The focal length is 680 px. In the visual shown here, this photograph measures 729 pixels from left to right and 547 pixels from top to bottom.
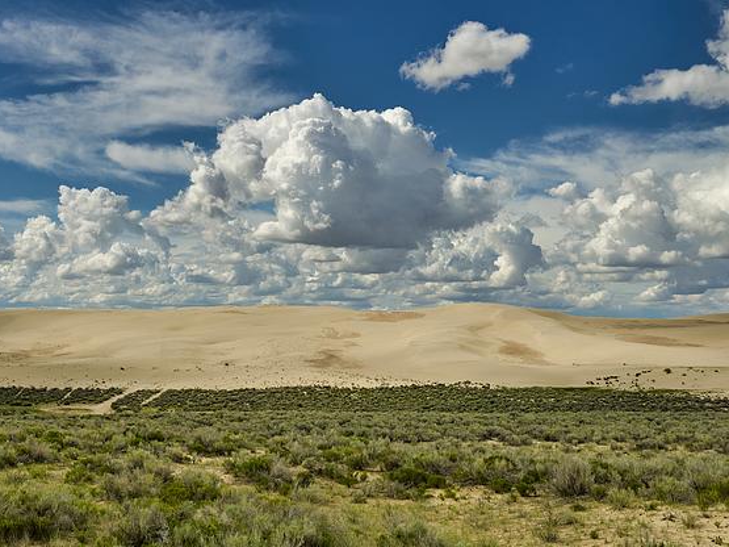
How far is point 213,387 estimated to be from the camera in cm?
7634

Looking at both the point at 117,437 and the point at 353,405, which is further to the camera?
the point at 353,405

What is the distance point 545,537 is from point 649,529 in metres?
1.80

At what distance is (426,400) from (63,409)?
31.2 meters

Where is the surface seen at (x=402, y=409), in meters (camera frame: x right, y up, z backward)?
(2.76, -10.04, -50.24)

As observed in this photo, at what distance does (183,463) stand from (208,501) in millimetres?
6049

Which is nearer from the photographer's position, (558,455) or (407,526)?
(407,526)

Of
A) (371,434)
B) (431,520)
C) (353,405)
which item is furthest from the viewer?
(353,405)

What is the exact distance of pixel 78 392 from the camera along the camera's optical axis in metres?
73.4

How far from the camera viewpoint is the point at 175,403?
61.0 m

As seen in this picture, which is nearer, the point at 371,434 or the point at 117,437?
the point at 117,437

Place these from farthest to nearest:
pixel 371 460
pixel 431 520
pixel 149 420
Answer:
pixel 149 420, pixel 371 460, pixel 431 520

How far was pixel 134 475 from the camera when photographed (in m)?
15.0

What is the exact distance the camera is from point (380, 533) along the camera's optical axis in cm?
1112

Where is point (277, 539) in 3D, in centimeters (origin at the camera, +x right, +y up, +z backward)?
(-123, -375, -951)

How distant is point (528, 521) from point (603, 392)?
2185 inches

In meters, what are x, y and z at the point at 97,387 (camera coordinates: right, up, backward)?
(-31.25, -13.34, -78.20)

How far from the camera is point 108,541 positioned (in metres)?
10.1

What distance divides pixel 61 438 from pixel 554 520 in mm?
15586

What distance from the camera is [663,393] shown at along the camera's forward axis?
62.5 metres

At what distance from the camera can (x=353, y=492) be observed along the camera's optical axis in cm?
1540

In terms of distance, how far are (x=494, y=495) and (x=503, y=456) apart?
130 inches

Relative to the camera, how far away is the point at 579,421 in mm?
35354
